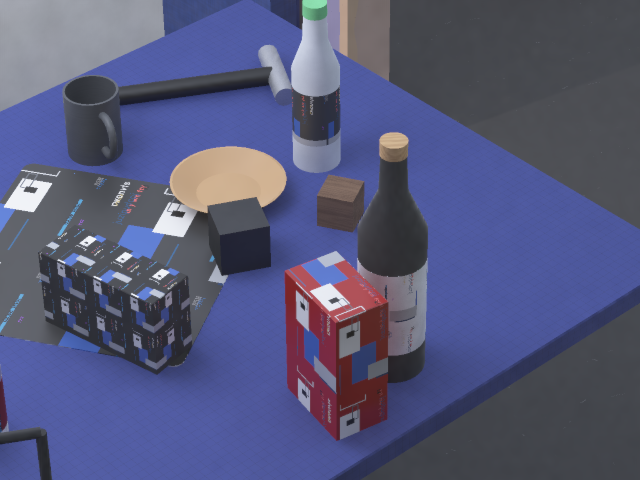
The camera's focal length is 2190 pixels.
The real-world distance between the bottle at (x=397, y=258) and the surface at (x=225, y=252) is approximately 0.3 metres.
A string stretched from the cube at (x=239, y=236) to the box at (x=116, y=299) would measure 0.2 metres.
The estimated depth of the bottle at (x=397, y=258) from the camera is 2.3 metres.
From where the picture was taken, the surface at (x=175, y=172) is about 2.7 metres away.
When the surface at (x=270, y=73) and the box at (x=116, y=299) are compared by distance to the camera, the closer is the box at (x=116, y=299).
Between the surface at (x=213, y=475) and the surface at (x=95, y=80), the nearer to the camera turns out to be the surface at (x=213, y=475).
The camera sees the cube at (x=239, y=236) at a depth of 2.6 metres.
